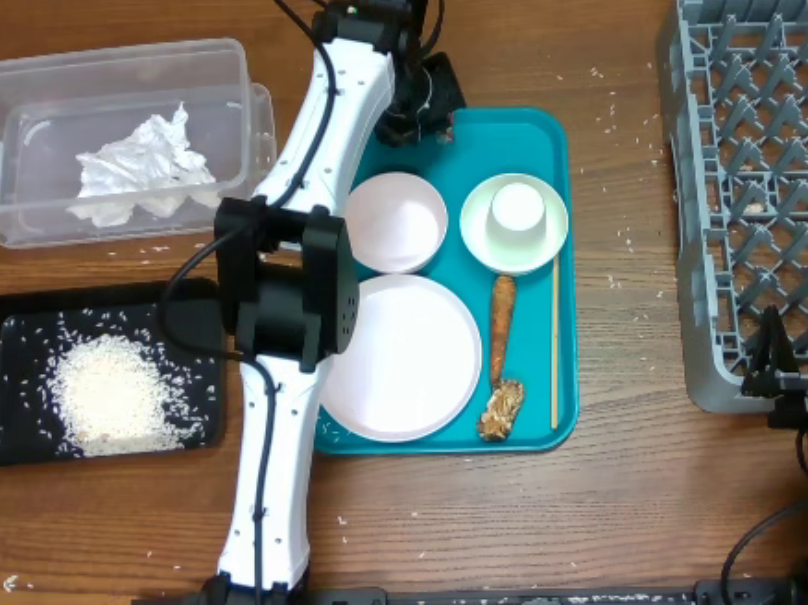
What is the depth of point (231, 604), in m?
0.673
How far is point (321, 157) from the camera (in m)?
0.631
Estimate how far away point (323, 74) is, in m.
0.679
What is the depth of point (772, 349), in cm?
70.4
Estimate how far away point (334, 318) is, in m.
0.623
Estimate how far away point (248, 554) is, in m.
0.670
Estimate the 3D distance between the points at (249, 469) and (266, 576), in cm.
8.9
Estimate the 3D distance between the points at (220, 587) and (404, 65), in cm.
46.2
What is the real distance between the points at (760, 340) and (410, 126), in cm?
41.5
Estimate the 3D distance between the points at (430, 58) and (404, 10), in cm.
17.5
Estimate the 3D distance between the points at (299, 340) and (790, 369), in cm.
39.3
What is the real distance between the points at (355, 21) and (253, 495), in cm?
39.6
